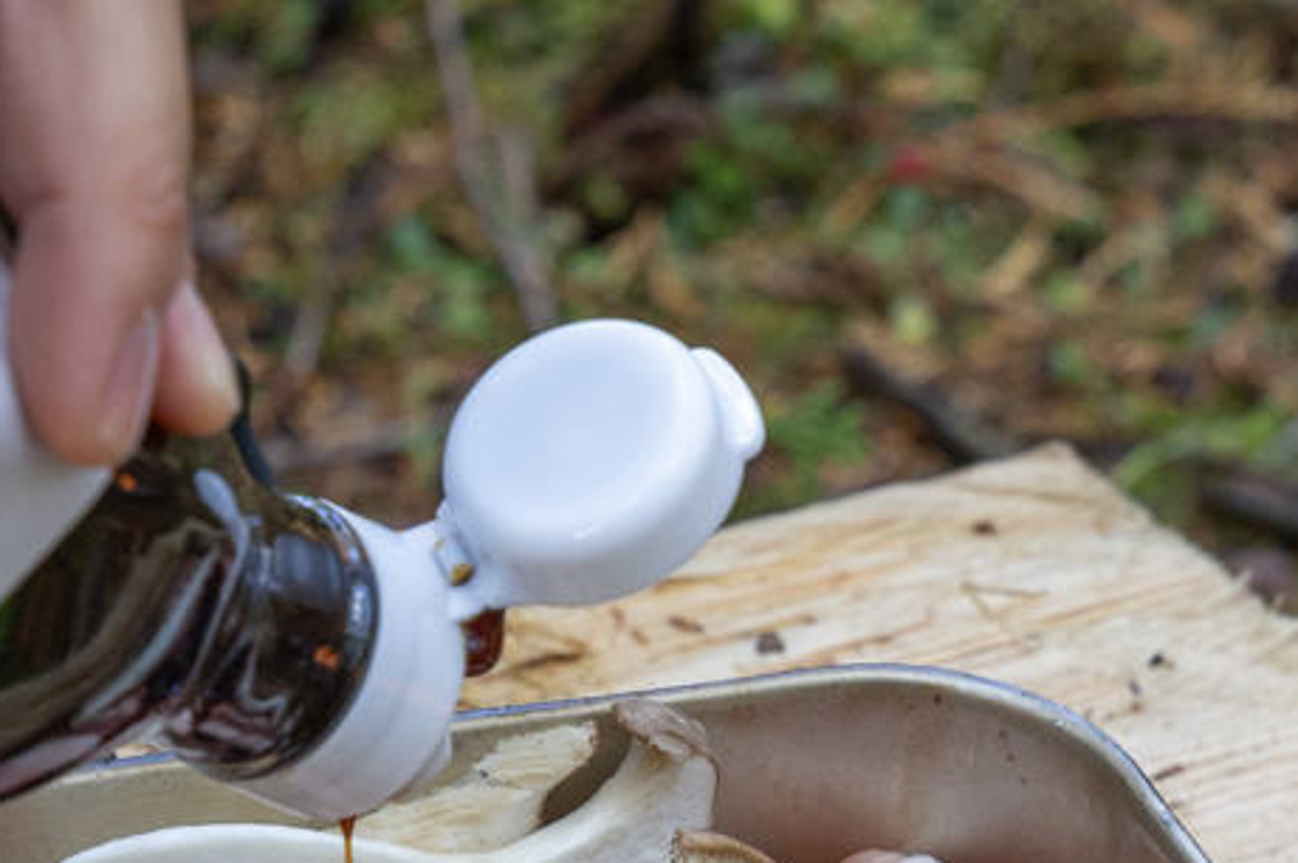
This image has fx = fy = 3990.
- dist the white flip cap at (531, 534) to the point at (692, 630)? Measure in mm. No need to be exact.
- It comes to 192mm.
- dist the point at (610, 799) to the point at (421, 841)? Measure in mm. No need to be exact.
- It comes to 22mm.
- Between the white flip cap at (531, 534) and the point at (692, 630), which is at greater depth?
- The point at (692, 630) is farther.
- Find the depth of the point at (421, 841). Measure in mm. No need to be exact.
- Its depth is about 453mm.
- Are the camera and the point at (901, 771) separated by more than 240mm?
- Yes.
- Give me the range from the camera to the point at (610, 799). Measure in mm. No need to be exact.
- Close to 450mm.
